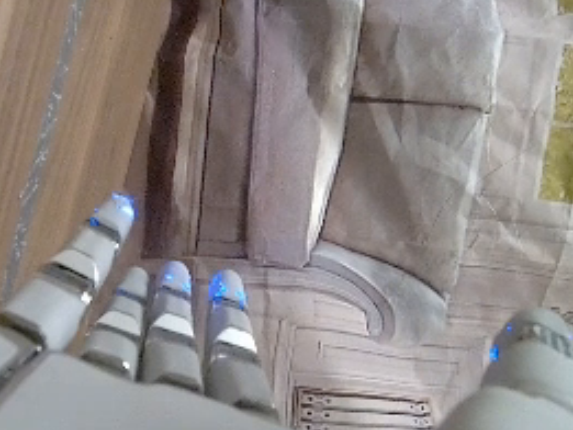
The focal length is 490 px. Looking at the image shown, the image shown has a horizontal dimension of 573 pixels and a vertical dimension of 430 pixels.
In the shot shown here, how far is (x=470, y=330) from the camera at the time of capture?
58.5cm

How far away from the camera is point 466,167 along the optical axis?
22.28 inches

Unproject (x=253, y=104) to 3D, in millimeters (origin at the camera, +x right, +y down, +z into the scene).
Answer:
(-38, -107, 538)

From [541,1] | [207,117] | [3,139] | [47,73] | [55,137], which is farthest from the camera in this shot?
[541,1]

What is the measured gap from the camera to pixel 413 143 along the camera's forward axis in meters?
0.57

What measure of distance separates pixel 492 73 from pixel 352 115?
14.6 centimetres

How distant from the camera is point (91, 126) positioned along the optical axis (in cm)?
36.9

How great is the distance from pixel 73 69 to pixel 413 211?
1.283 feet

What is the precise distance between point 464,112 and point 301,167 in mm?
179

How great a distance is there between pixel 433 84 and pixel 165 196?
307 millimetres

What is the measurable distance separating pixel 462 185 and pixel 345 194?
0.12 m

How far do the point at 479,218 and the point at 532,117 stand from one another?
107 millimetres

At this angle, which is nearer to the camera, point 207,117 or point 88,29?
point 88,29

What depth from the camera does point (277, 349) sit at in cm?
48.9

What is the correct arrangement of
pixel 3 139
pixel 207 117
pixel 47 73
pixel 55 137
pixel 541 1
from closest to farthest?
1. pixel 3 139
2. pixel 47 73
3. pixel 55 137
4. pixel 207 117
5. pixel 541 1

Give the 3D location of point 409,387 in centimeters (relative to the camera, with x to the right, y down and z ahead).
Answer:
(13.5, 18.0, 55.6)

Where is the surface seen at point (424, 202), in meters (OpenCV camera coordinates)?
(0.149, -0.009, 0.570)

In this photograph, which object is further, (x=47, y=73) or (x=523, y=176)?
(x=523, y=176)

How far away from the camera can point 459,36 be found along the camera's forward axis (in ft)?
1.85

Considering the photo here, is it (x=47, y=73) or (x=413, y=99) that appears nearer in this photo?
(x=47, y=73)

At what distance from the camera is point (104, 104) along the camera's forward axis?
390mm

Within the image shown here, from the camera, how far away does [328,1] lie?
57.5cm

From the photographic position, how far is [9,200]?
250 millimetres
